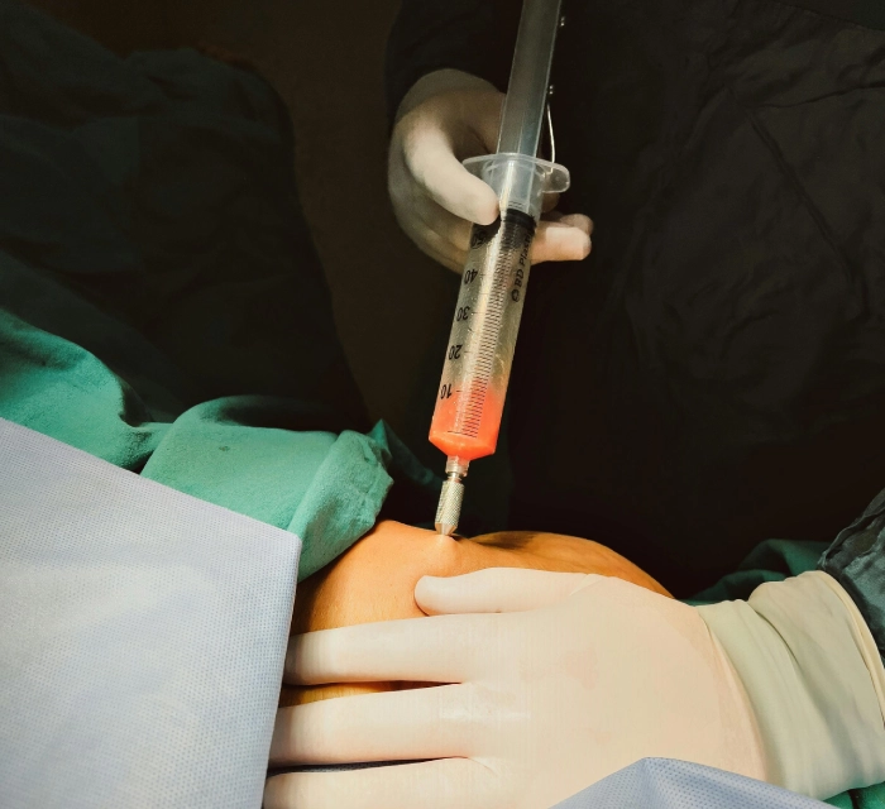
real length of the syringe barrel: 12.9cm
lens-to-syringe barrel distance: 40.1cm
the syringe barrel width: 2.7cm
